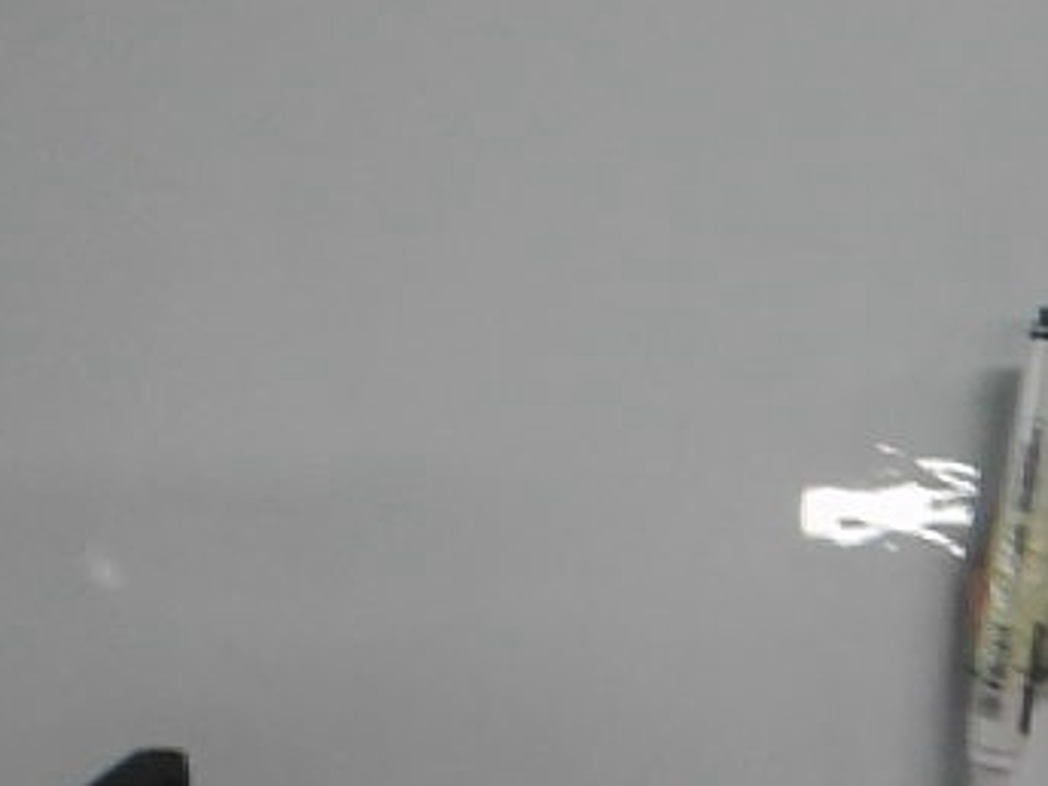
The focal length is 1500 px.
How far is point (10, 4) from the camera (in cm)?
40.0
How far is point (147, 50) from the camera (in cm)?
40.0
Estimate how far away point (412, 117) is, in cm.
40.0
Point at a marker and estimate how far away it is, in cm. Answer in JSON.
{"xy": [1028, 580], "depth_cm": 36.6}
